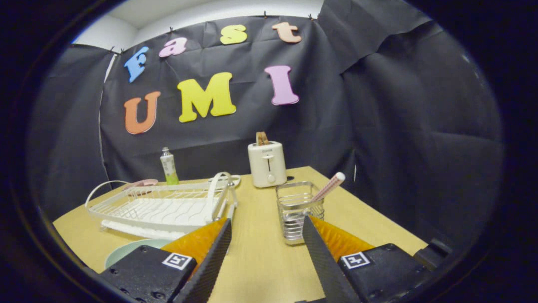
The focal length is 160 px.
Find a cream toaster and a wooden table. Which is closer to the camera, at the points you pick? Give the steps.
Cream toaster: pixel (267, 163), depth ≈ 54.0 cm
Wooden table: pixel (259, 267), depth ≈ 17.7 cm
Compare the depths: 17.7 < 54.0
Answer: wooden table
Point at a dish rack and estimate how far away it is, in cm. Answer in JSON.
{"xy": [159, 207], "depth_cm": 38.1}
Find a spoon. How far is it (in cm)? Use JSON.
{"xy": [328, 186], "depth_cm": 18.9}
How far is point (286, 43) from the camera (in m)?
0.838
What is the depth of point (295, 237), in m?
0.224
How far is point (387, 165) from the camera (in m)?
0.605
